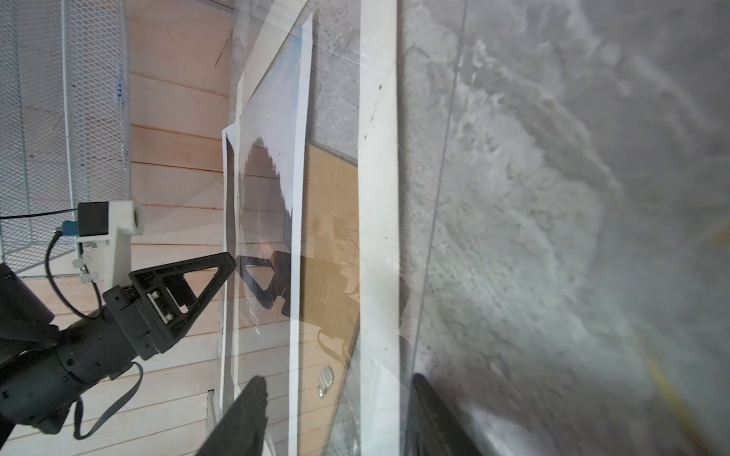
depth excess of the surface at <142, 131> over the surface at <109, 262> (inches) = 7.1
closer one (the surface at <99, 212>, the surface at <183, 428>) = surface at <99, 212>
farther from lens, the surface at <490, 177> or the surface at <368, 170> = surface at <368, 170>
